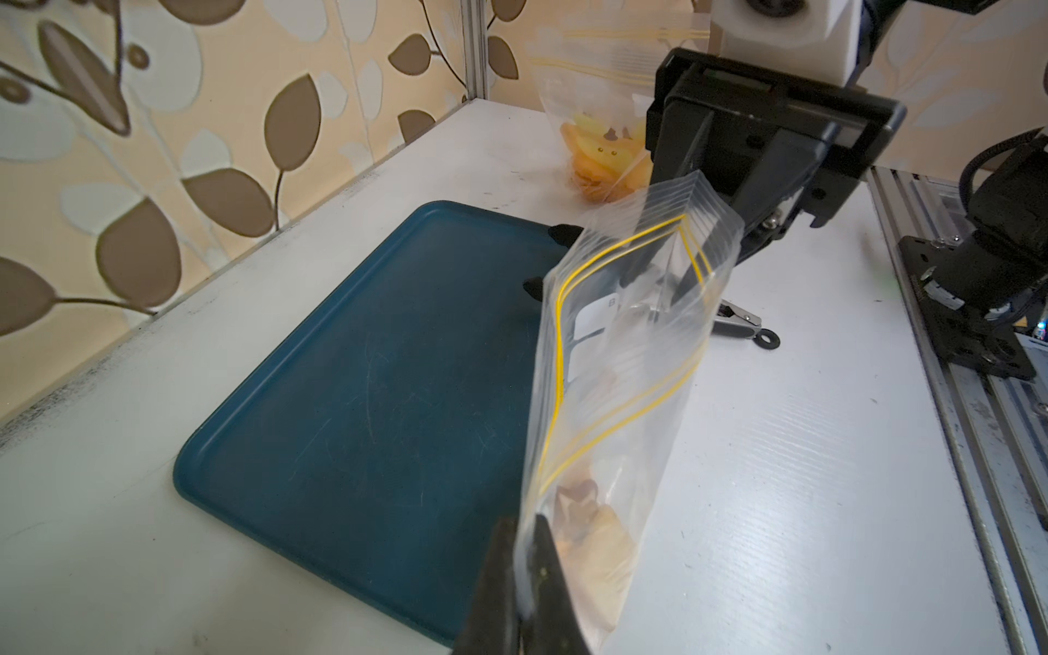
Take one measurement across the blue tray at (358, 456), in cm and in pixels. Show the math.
True span ~ 37.7 cm
Edge pixels: (305, 567), (498, 214)
Apparent span = sqrt((498 - 305)**2 + (567 - 214)**2) = 402 px
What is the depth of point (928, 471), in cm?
28.3
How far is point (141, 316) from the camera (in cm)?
37.4
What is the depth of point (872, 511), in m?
0.264
